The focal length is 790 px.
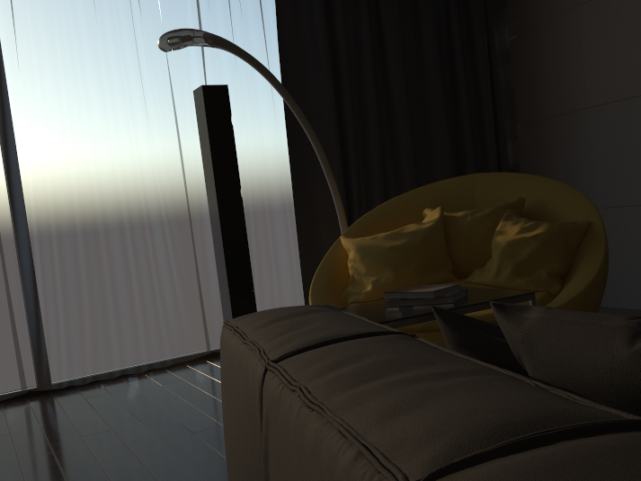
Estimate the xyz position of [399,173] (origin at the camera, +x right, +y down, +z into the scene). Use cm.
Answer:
(58, -49, 576)

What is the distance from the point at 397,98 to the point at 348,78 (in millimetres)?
414

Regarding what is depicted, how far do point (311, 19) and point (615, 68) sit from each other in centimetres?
205

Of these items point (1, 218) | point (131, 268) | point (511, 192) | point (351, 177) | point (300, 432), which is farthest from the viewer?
point (351, 177)

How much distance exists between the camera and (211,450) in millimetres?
3225

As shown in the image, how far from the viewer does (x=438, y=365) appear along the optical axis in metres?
1.05

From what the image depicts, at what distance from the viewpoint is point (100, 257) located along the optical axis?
509cm

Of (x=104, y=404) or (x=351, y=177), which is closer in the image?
(x=104, y=404)

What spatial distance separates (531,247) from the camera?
3.61 metres

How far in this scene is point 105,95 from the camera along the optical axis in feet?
16.8

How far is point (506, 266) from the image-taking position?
11.9 feet

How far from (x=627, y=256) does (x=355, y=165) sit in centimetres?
196

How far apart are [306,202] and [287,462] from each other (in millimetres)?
4327

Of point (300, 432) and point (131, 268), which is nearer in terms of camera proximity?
point (300, 432)

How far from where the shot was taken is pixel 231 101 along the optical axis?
5512mm

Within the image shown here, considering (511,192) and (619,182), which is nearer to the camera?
(511,192)

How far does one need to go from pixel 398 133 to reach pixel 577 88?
131cm

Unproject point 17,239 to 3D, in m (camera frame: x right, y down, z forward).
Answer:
(-1.72, 0.00, 4.93)

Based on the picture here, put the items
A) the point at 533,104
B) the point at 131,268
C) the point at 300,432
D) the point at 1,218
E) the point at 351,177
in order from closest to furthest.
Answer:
the point at 300,432, the point at 1,218, the point at 131,268, the point at 351,177, the point at 533,104

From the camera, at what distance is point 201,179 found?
5435 millimetres

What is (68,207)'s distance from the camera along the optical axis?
5002mm

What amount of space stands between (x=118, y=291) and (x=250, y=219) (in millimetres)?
964

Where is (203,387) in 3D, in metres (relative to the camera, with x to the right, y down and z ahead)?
(-0.63, 0.81, 4.48)
